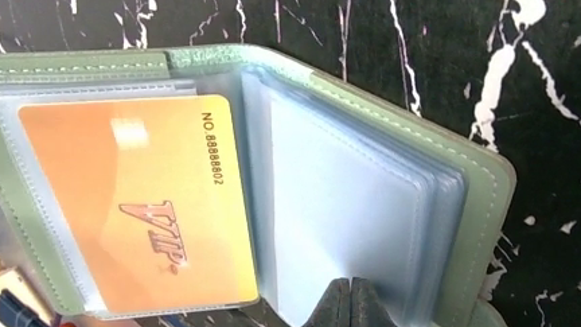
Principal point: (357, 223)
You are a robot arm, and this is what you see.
Express the location of the orange credit card relative to the camera as a 3D vector in inches, with the axes being x right, y down, z forward.
[-2.4, -0.6, 6.0]
